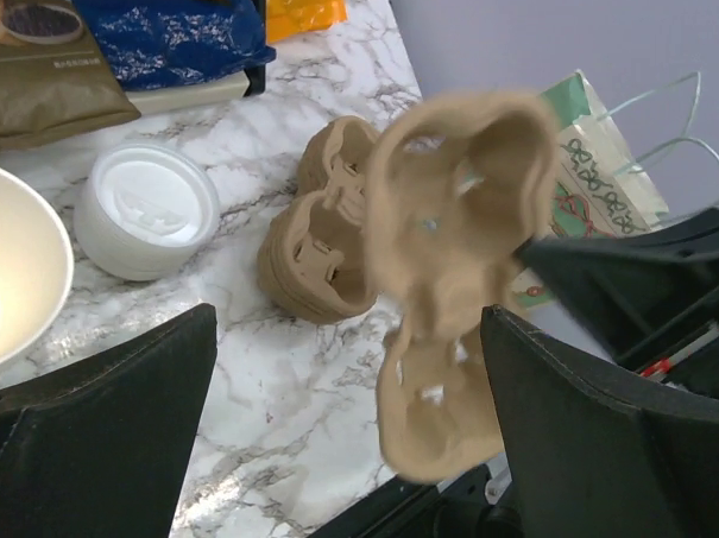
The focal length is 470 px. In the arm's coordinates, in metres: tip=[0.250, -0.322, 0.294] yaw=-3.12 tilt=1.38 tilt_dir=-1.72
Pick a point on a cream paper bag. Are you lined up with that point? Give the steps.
Cream paper bag: at (595, 202)
Where the gripper would land, going straight down: (111, 406)
Error right in the picture ≈ 0.316 m
Error up in the picture ≈ 0.186 m
Picture right, in the arm's axes = (cos(yaw), sin(yaw)) = (cos(-3.12), sin(-3.12)) = (-1.000, -0.022)
Picture up, in the arm's axes = (-sin(yaw), cos(yaw)) = (0.022, -1.000)
Move = error right × picture right + error up × picture up = 0.316 × (-1.000, -0.022) + 0.186 × (0.022, -1.000) = (-0.312, -0.193) m
Target = tip + move = (0.250, -0.322) + (-0.312, -0.193) = (-0.062, -0.515) m
Distance to move = √((-0.312)² + (-0.193)²) = 0.367 m
Lined up (within 0.02 m)? 0.367 ≥ 0.02, so no
